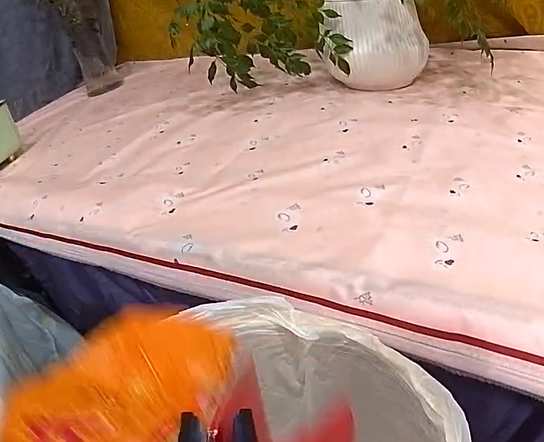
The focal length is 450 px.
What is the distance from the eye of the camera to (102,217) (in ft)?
1.338

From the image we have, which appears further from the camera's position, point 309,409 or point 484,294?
point 309,409

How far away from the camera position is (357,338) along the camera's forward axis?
0.832 ft

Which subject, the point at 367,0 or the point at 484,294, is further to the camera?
the point at 367,0

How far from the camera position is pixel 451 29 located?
0.726 metres

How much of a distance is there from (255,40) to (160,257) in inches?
15.04

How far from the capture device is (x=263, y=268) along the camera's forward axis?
0.999 ft

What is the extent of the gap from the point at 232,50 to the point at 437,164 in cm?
32.1

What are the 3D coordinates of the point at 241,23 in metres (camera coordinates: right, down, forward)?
(-0.035, -0.284, 0.596)

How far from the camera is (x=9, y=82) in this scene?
3.409 ft

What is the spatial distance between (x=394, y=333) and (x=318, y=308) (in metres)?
0.052

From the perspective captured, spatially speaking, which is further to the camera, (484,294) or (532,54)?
(532,54)

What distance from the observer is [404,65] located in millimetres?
569

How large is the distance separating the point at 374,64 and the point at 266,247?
1.208 feet

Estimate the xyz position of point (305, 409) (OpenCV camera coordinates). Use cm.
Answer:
(2.7, 13.5, 30.6)

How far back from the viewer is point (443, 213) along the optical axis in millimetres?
325

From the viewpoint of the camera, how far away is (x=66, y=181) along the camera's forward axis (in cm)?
53.4

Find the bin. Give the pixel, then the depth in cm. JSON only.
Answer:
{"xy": [426, 409], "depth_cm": 20.7}
